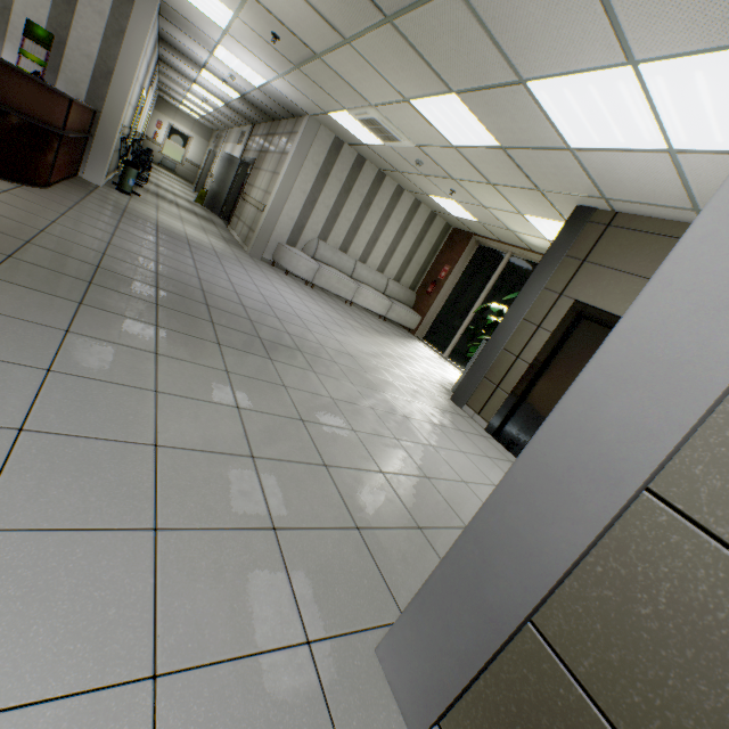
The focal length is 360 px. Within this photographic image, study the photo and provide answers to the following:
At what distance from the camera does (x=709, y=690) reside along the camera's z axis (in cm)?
76

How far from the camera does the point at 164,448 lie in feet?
5.89

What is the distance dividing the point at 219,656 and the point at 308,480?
1044 mm

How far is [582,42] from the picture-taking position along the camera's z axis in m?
2.59

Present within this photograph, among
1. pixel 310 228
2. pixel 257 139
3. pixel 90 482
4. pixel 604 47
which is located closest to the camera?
pixel 90 482

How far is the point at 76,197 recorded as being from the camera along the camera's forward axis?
528 centimetres

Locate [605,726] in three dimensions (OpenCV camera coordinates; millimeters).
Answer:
(577, 866, 873)

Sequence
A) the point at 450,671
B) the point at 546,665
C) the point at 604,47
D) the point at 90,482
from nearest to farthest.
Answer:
1. the point at 546,665
2. the point at 450,671
3. the point at 90,482
4. the point at 604,47

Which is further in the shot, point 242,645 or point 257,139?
point 257,139

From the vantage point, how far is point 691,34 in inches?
84.5

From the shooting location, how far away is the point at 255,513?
1720 millimetres

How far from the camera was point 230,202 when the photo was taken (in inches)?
494

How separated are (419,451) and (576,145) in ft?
11.6

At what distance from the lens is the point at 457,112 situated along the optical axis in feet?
14.5

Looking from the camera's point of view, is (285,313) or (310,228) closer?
(285,313)

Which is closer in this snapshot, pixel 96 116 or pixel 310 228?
pixel 96 116

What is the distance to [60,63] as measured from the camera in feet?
19.7

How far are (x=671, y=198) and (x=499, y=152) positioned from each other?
2055 millimetres

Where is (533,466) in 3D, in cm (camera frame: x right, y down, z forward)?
(52, 32, 113)

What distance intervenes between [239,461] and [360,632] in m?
1.01

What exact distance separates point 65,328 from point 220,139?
20.3 m

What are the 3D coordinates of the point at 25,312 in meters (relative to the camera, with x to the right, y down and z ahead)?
(-2.05, -0.31, 2.20)

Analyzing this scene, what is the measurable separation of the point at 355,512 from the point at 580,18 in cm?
350
